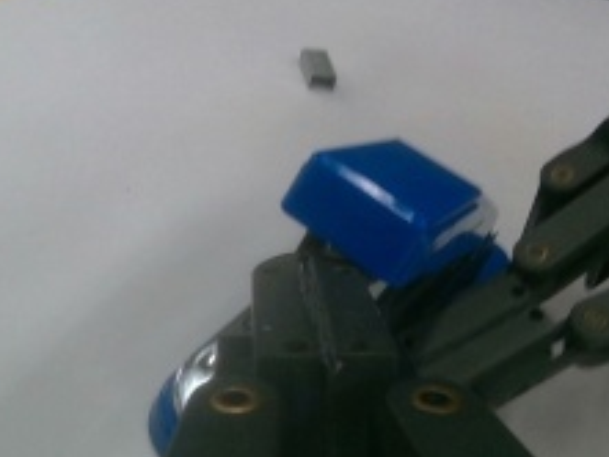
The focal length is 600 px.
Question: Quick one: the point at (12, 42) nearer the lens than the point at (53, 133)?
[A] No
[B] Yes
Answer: A

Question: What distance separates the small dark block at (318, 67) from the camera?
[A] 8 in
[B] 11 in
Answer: B

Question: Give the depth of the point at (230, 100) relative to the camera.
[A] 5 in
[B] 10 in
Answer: B

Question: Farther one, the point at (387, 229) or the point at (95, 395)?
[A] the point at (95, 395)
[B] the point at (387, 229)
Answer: A

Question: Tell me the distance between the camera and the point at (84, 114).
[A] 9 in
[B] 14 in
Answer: A

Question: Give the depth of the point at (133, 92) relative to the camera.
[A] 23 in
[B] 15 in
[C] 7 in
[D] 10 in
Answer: D

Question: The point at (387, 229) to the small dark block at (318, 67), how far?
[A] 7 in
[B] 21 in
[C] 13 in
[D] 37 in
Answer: A

